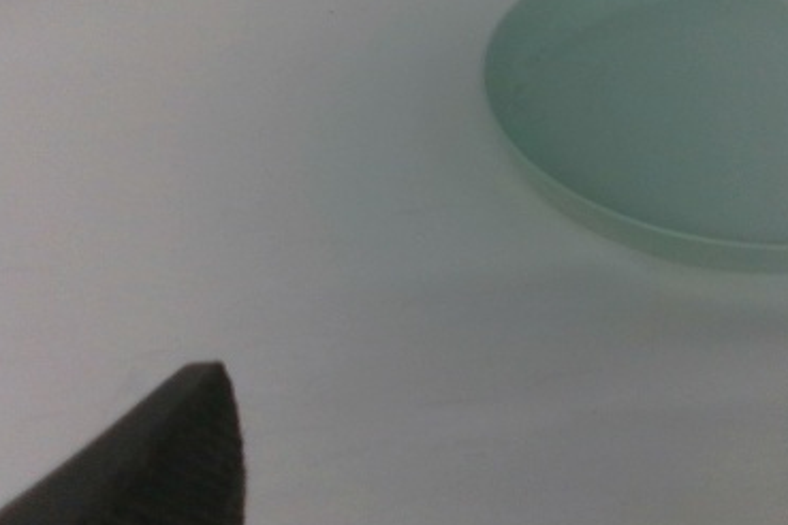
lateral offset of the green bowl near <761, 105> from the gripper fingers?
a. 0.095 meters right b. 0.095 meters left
a
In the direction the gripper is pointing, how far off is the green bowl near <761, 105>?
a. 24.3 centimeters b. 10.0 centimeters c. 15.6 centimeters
a
